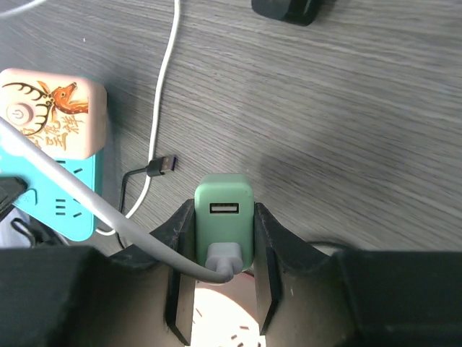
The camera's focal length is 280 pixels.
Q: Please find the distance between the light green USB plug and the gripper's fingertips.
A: About 1.2in
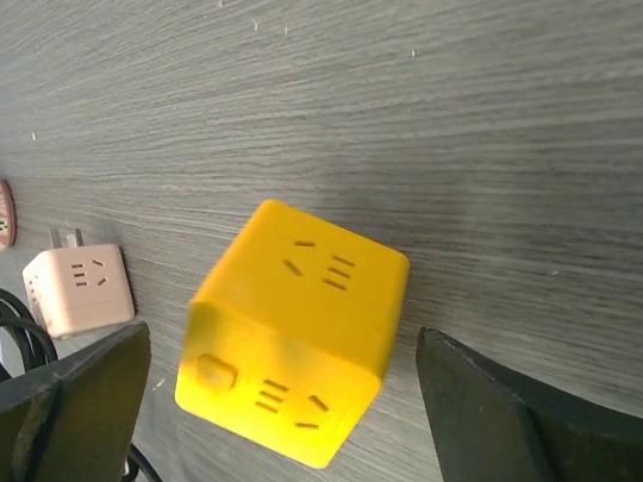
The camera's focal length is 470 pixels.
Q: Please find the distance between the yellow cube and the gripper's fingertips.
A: About 1.1in
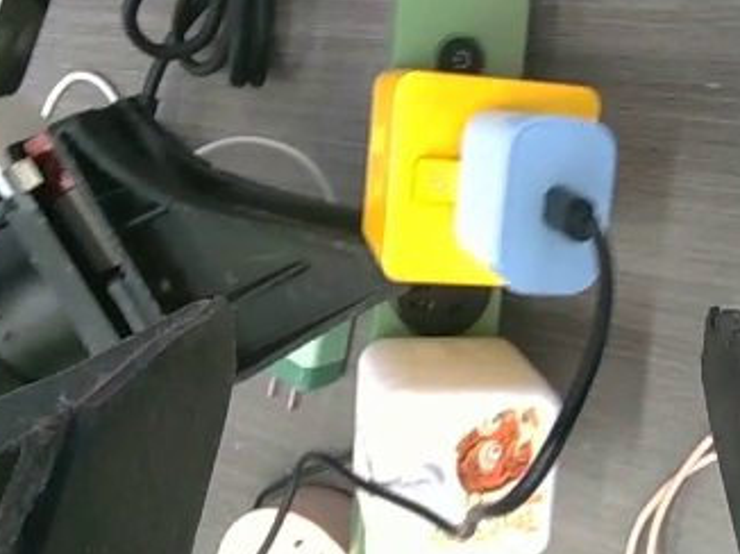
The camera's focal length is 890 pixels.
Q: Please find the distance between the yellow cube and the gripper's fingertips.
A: About 4.2in
